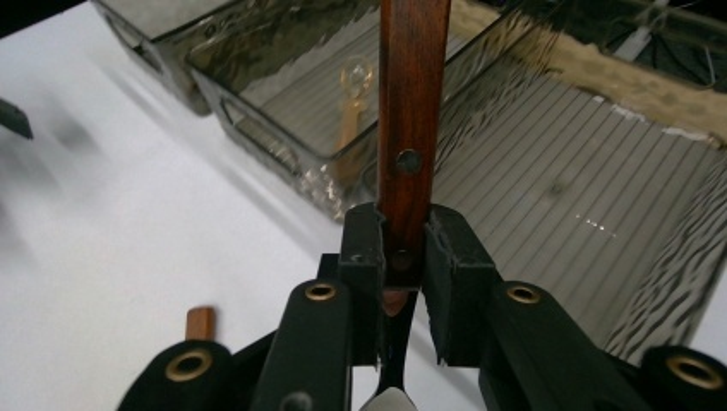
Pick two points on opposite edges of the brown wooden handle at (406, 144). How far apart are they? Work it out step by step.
Physical size: about 1.2 cm
Endpoints: (379, 143), (433, 145)
Apparent size = sqrt((433 - 379)^2 + (145 - 143)^2) = 54 px
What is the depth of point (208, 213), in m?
0.285
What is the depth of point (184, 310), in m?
0.244
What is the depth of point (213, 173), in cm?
30.5
